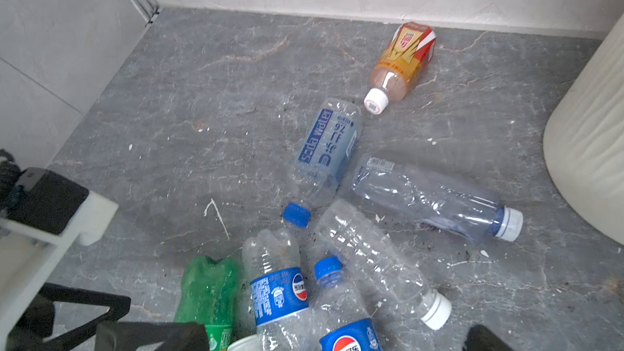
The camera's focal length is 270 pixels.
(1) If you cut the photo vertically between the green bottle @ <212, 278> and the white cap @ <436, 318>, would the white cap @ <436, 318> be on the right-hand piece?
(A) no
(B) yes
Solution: B
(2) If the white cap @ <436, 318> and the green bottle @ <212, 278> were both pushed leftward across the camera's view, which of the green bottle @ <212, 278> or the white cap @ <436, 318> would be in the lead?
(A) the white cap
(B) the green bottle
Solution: B
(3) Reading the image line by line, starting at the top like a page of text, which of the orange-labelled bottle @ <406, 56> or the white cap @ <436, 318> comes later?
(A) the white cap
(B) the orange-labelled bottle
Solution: A
